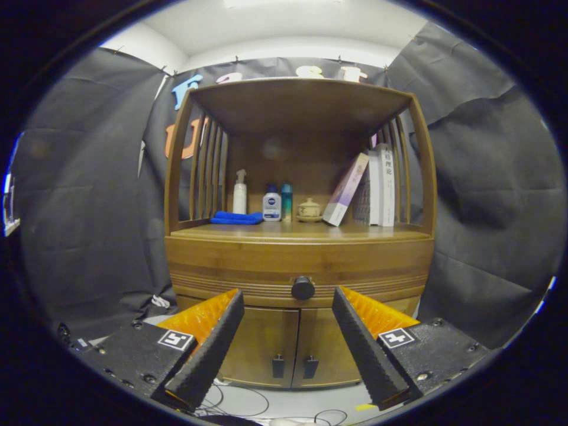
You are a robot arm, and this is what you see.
**Question:** Kindly provide the distance between the surface at (363,158) and the surface at (320,271). Report lengths in centimetres.
**Answer:** about 38.1 cm

**Question:** Between the round dark knob at (303,287) and the folded blue cloth at (236,218), which is further from where the shot was taken?
**Answer:** the folded blue cloth

**Question:** Which object has the greater depth, the white spray bottle at (239,193) or the surface at (244,118)?
**Answer:** the white spray bottle at (239,193)

